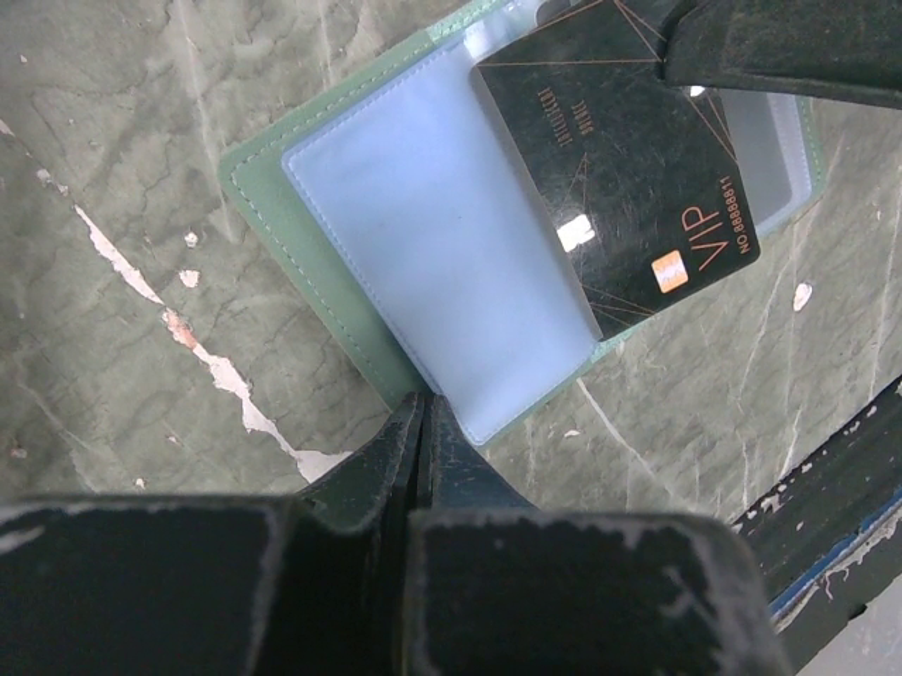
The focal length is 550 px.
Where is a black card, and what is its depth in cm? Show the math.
Pixel: (630, 158)
Edge pixels: (543, 195), (722, 111)
Apparent size = sqrt((722 - 543)^2 + (195 - 111)^2) = 198 px
Real size ≈ 5.2 cm
Depth = focal length * real size / apparent size = 550 * 5.2 / 198 = 14.4 cm
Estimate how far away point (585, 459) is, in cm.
18.4
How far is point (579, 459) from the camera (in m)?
0.183
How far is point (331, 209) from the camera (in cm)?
12.7
